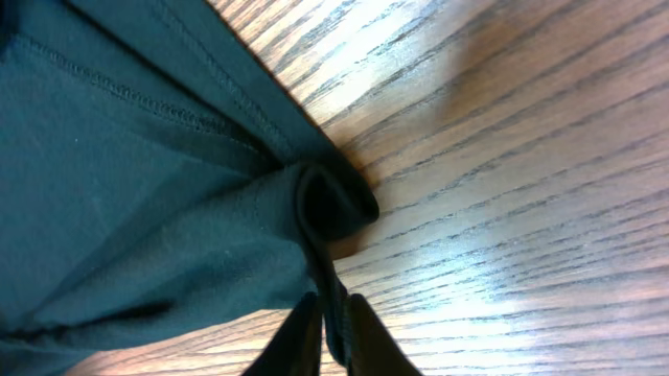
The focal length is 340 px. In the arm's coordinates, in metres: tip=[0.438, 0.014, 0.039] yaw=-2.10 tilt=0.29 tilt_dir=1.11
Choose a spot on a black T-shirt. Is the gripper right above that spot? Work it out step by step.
Black T-shirt: pixel (324, 209)
Spot straight below the gripper: (362, 231)
Offset right in the image ≈ -0.014 m
Offset up in the image ≈ 0.009 m
Image right, in the arm's axes = (cos(yaw), sin(yaw)) = (cos(-2.10), sin(-2.10)) = (-0.505, -0.863)
Image up, in the arm's axes = (-sin(yaw), cos(yaw)) = (0.863, -0.505)
Move = offset right · image right + offset up · image up = -0.014 · (-0.505, -0.863) + 0.009 · (0.863, -0.505) = (0.015, 0.008) m
Goal = tip + move = (0.438, 0.014) + (0.015, 0.008) = (0.453, 0.022) m
Length of the move = √(0.015² + 0.008²) = 0.017 m
Lined up (within 0.02 m)? 0.017 < 0.02, so yes
